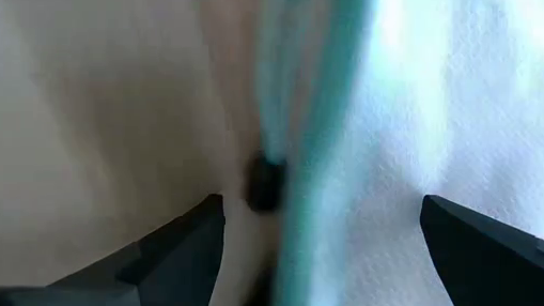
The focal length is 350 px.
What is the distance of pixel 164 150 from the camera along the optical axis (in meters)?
0.101

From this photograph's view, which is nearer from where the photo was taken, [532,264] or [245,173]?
[532,264]

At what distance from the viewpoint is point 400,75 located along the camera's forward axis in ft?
0.339

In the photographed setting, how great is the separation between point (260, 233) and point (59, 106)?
0.069m

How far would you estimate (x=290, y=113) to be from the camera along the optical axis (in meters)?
0.112

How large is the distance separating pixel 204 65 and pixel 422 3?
2.77 inches

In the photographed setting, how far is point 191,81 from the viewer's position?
10.1cm

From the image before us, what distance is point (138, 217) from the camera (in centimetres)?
10.1

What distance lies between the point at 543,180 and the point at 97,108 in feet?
0.505

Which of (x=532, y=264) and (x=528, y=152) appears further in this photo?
(x=528, y=152)

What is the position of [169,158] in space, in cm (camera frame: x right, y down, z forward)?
(-3.0, 0.2, 10.2)

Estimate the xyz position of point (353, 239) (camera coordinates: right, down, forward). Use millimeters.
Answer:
(25, 27, 105)

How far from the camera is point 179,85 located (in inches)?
3.93

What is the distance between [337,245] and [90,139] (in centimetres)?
7.5

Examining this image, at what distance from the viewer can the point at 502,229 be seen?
76mm

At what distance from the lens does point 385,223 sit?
10.8 cm

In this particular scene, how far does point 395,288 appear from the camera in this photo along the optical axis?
11.1 centimetres

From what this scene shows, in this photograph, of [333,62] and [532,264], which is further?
[333,62]

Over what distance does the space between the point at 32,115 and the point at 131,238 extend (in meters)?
0.041

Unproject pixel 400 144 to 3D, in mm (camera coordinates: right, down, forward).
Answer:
(40, -2, 105)

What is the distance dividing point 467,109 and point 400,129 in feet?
0.099
